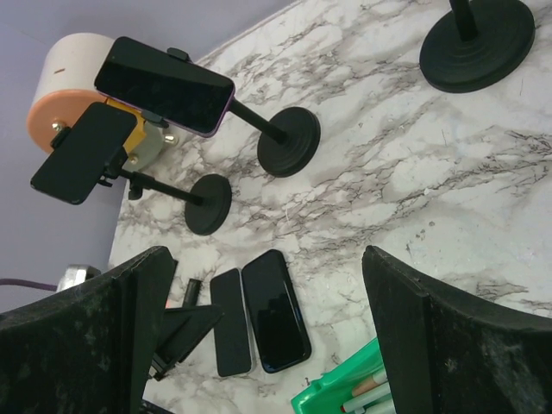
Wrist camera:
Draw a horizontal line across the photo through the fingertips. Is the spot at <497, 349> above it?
no

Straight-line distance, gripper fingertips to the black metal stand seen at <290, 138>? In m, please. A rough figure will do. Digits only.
0.38

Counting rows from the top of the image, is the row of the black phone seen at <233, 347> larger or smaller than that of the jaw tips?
larger

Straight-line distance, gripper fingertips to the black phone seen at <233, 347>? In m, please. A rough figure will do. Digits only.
0.37

